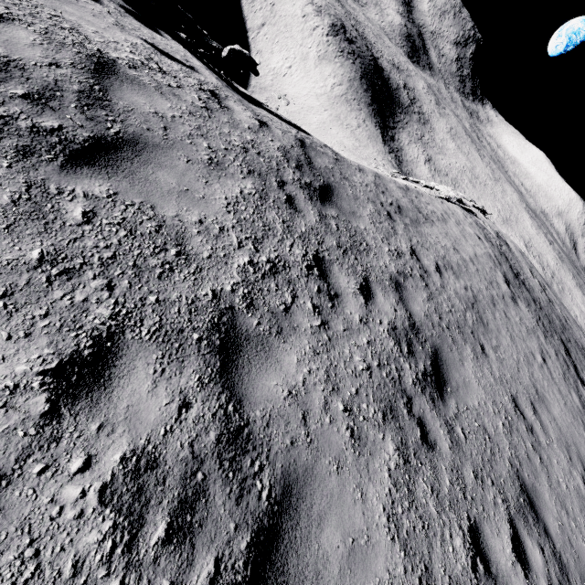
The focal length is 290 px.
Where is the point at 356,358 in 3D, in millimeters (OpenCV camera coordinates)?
(879, 904, 3990)

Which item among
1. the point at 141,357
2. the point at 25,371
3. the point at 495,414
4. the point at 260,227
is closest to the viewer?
the point at 25,371

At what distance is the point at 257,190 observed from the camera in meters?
4.61

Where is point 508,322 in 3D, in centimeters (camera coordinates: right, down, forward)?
(726, 100, 982)

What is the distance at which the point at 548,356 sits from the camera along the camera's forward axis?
10820 mm

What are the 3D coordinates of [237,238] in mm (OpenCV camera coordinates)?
(-711, -699, 3762)

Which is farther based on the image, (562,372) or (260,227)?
(562,372)

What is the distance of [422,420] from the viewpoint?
13.8 feet

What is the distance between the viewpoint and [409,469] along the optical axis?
3.54 m

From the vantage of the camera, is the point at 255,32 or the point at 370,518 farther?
the point at 255,32

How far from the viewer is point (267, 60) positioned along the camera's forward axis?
59.6 metres

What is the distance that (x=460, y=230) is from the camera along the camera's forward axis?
1353 centimetres

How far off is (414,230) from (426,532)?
754 centimetres

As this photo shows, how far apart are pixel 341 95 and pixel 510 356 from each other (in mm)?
69935

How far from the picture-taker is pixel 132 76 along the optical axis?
4152mm

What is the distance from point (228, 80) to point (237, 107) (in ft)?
15.7

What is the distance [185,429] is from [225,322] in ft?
3.47

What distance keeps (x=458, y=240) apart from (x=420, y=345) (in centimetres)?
838

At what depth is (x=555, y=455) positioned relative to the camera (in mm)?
6477

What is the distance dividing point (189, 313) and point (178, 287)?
0.95 ft

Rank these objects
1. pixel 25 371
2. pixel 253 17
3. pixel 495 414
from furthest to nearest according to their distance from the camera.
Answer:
pixel 253 17, pixel 495 414, pixel 25 371

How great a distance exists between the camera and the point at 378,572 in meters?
2.65

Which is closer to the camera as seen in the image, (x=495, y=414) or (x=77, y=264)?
(x=77, y=264)
